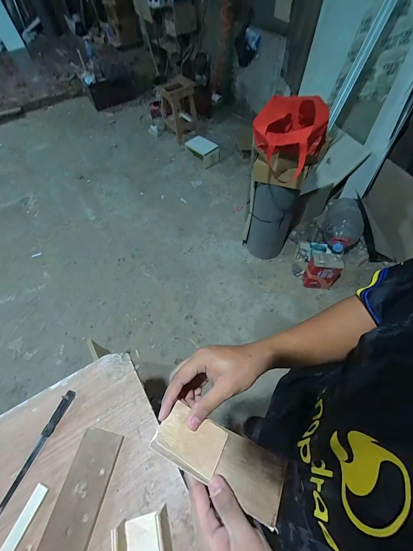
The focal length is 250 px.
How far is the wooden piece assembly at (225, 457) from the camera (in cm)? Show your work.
Edge pixels: (161, 422), (280, 502)
Real span ~ 16.6 cm
Apparent span = sqrt((280 - 161)**2 + (502 - 422)**2) = 143 px
Distance from the camera = focal length * real span / apparent span = 250 * 16.6 / 143 = 29.0 cm
